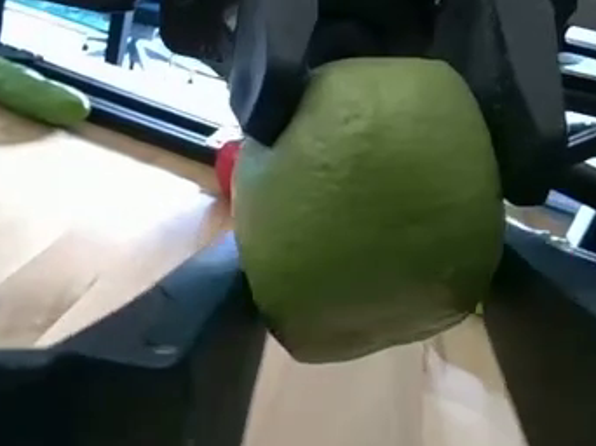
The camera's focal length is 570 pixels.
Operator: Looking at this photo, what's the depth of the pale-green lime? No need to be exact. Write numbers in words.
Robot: three inches
